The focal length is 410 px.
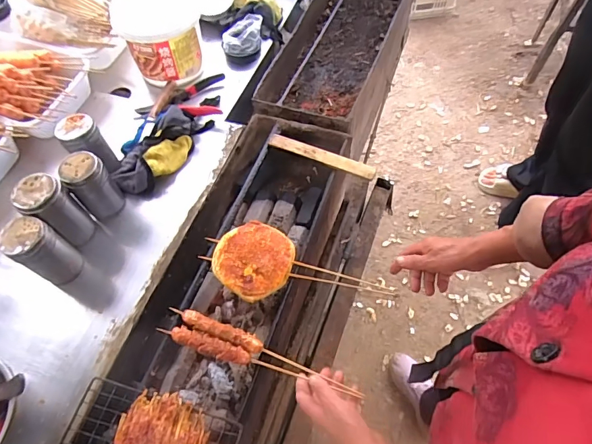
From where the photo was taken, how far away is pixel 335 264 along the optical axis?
0.897 metres

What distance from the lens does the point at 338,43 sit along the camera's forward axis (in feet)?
3.203

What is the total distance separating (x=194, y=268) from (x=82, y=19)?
1.949 feet

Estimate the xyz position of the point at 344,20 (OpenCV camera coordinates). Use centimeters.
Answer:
(12.1, -50.2, 101.2)

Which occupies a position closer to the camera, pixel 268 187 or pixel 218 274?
pixel 218 274

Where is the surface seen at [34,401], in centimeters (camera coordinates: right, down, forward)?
(-36.2, 24.9, 56.2)

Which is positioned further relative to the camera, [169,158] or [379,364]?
[379,364]

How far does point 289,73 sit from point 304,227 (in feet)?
1.294

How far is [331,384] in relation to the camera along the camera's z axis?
20.70 inches

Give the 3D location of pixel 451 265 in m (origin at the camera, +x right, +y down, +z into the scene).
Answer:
(0.213, 0.059, 0.555)

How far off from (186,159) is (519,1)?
213.2 centimetres

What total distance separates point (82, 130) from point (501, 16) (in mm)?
2110

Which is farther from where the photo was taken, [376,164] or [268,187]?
[376,164]

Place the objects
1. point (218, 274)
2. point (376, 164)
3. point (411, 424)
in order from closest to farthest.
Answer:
point (218, 274) → point (411, 424) → point (376, 164)

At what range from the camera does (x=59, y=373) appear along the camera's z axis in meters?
0.579

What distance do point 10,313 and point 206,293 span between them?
301 mm

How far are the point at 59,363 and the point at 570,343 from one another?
2.052ft

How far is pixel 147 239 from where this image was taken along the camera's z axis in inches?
30.47

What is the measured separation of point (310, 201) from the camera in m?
0.741

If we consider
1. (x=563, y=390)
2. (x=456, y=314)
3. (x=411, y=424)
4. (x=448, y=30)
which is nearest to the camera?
(x=563, y=390)

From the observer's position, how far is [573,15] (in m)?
1.543

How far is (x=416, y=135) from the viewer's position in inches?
67.58

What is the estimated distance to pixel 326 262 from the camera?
849 mm
